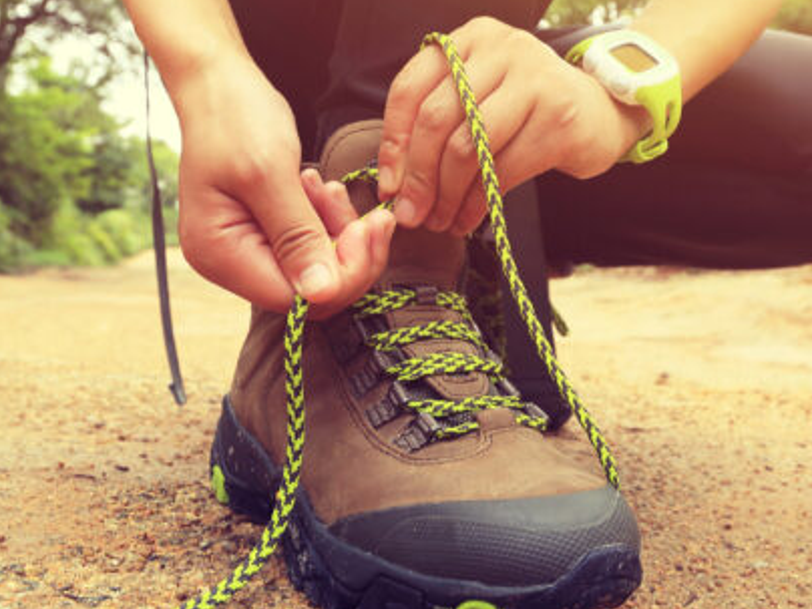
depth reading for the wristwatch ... 13.8in
